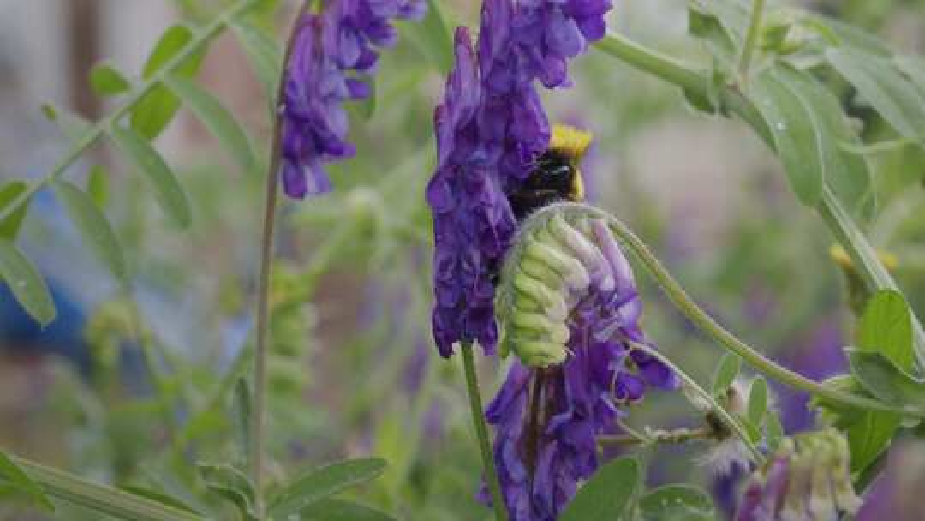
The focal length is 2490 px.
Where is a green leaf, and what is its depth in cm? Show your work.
Position in the image: (833, 141)
Edges: (797, 69), (869, 216)
Apparent span = √((869 - 797)² + (216 - 69)²) = 164 px
Physical span ≈ 2.0 cm
Distance = focal length × physical span / apparent span = 2490 × 2.0 / 164 = 30.4 cm
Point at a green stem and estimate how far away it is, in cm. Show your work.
Position in the image: (708, 400)
Edges: (631, 343), (763, 455)
Apparent span = √((763 - 631)² + (455 - 343)²) = 173 px
Physical span ≈ 1.8 cm
Distance = focal length × physical span / apparent span = 2490 × 1.8 / 173 = 25.9 cm
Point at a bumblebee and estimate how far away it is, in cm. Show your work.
Position in the image: (554, 173)
Edges: (518, 221), (584, 132)
Apparent span = √((584 - 518)² + (221 - 132)²) = 111 px
Physical span ≈ 1.3 cm
Distance = focal length × physical span / apparent span = 2490 × 1.3 / 111 = 29.2 cm
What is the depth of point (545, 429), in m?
0.264
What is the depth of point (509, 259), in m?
0.258
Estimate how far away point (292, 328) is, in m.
0.392
